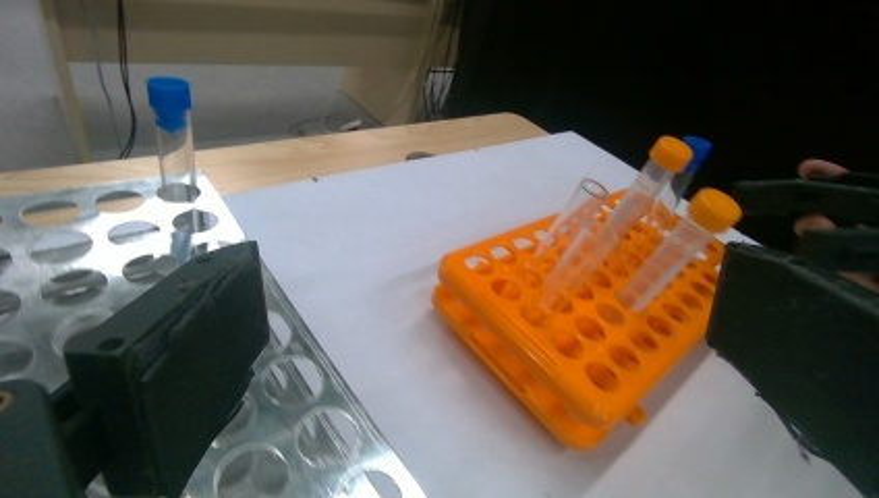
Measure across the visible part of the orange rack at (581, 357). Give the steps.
Real span ≈ 14.7 cm
Opposite edges: (433, 297), (686, 352)
Apparent span = √((686 - 433)² + (352 - 297)²) = 259 px
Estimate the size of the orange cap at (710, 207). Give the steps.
Real span ≈ 2.1 cm
Opposite edges: (696, 192), (728, 225)
Apparent span = √((728 - 696)² + (225 - 192)²) = 46 px
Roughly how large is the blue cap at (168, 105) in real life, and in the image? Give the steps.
Real span ≈ 2.3 cm
Opposite edges: (168, 77), (168, 131)
Apparent span = 131 - 77 = 54 px
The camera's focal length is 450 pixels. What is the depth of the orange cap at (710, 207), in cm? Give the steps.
Distance from the camera = focal length · real span / apparent span = 450 · 2.1 / 46 = 20.5 cm
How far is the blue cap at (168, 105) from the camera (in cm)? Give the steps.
Distance from the camera = focal length · real span / apparent span = 450 · 2.3 / 54 = 19.2 cm
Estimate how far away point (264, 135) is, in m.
1.76
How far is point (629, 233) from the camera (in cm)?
33.9
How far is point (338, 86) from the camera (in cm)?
227.1
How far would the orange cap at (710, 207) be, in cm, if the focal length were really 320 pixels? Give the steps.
Distance from the camera = focal length · real span / apparent span = 320 · 2.1 / 46 = 14.6 cm
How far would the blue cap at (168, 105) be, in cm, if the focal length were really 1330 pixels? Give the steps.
Distance from the camera = focal length · real span / apparent span = 1330 · 2.3 / 54 = 56.6 cm
